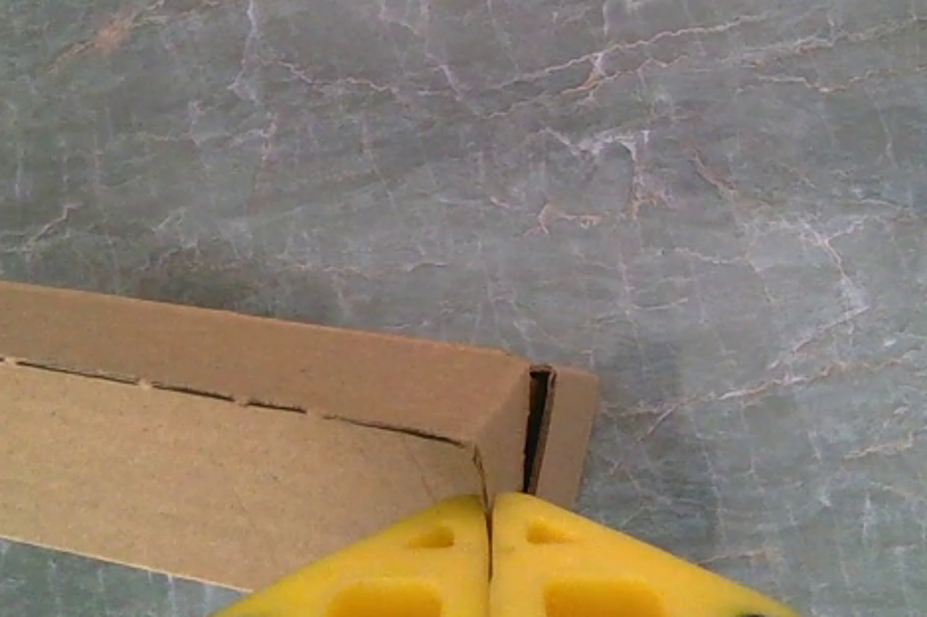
the box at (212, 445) side-to-side offset from the fingertips ... 4.5 cm left
tool tip to the box along axis ... 2.8 cm
